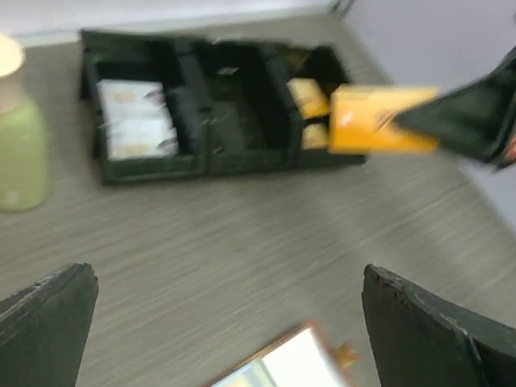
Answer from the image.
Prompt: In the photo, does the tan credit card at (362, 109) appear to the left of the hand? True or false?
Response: False

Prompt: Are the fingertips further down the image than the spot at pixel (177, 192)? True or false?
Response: True

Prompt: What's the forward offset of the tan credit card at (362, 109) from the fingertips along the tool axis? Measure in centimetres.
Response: 23.6 centimetres

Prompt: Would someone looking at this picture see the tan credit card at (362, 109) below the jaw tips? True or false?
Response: False

